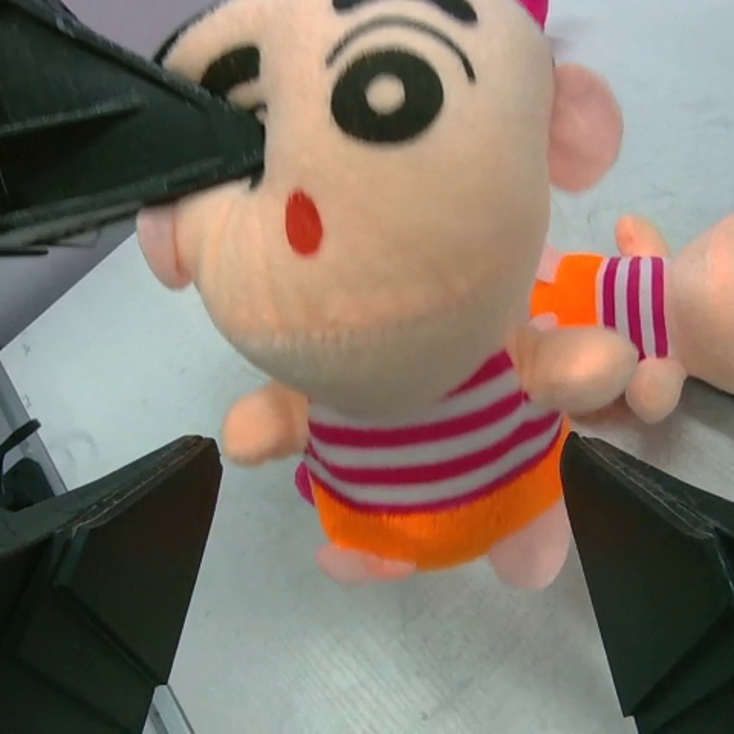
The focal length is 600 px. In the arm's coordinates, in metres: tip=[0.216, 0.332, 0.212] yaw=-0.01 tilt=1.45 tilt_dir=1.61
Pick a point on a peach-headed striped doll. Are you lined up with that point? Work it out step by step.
Peach-headed striped doll: at (367, 271)
Going straight down, the gripper lands at: (420, 488)
Gap right in the picture ≈ 0.012 m, after correcting for the viewing angle (in raw pixels, the point is left of the landing spot)
Gap up in the picture ≈ 0.021 m
Picture right, in the arm's axes = (cos(yaw), sin(yaw)) = (cos(-0.01), sin(-0.01)) = (1.000, -0.010)
Picture up, in the arm's axes = (-sin(yaw), cos(yaw)) = (0.010, 1.000)
Move = gap right · picture right + gap up · picture up = 0.012 · (1.000, -0.010) + 0.021 · (0.010, 1.000) = (0.012, 0.021) m
Target = tip + move = (0.216, 0.332) + (0.012, 0.021) = (0.228, 0.353) m
Length of the move = √(0.012² + 0.021²) = 0.024 m
Lined up (within 0.02 m)? 0.024 ≥ 0.02, so no
